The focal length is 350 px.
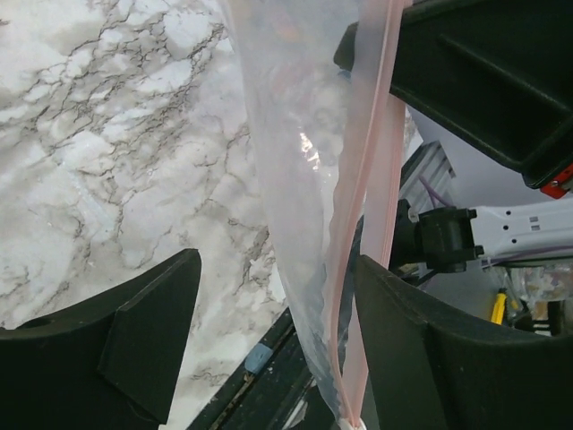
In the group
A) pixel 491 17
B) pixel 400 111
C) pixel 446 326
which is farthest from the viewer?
pixel 400 111

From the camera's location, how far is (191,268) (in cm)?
12.2

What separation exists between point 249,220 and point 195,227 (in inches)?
2.69

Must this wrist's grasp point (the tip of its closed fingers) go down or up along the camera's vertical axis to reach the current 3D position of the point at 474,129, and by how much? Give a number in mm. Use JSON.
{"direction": "up", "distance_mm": 52}

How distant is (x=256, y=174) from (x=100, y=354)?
0.376 metres

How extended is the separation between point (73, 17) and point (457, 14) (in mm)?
353

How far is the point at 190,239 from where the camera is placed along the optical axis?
14.16 inches

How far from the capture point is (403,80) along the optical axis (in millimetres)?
129

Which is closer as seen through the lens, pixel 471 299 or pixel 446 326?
pixel 446 326

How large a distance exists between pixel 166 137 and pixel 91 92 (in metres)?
0.077

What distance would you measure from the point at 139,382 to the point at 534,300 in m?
1.072

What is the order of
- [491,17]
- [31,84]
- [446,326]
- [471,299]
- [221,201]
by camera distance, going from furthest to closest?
[471,299] > [221,201] > [31,84] > [491,17] > [446,326]

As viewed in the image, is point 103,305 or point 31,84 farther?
point 31,84

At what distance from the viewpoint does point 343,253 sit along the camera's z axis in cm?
14.4

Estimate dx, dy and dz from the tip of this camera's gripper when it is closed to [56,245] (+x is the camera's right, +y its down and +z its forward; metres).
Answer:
(-0.184, 0.003, 0.135)

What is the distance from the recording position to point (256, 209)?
41.9cm

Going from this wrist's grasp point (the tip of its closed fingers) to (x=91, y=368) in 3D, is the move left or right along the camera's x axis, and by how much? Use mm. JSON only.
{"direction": "left", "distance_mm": 26}

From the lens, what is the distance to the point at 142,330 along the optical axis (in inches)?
3.00

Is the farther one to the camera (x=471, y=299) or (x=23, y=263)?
(x=471, y=299)

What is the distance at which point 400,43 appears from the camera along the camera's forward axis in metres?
0.122

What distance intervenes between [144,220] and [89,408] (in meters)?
0.290

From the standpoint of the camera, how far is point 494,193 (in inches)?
28.91

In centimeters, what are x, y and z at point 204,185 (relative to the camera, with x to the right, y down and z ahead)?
(-9.2, -3.6, 38.1)

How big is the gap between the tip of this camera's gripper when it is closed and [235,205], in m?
0.261

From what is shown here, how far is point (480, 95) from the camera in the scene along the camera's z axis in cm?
12.3

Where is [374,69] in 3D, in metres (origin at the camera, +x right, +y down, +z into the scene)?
(0.031, -0.054, 0.126)

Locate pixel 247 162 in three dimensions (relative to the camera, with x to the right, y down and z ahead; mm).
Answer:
(-50, -68, 423)
